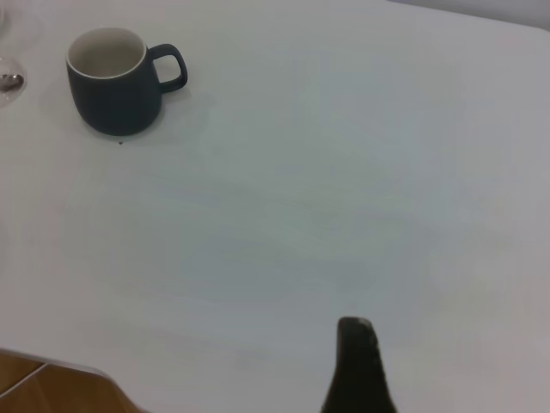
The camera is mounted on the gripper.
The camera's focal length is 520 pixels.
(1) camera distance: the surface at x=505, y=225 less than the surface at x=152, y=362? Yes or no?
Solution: no
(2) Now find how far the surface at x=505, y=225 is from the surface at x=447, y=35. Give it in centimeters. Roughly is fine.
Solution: 29 cm
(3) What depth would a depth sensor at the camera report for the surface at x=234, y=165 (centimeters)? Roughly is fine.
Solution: 58 cm
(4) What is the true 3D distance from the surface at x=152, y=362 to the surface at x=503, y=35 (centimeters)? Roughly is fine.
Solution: 60 cm
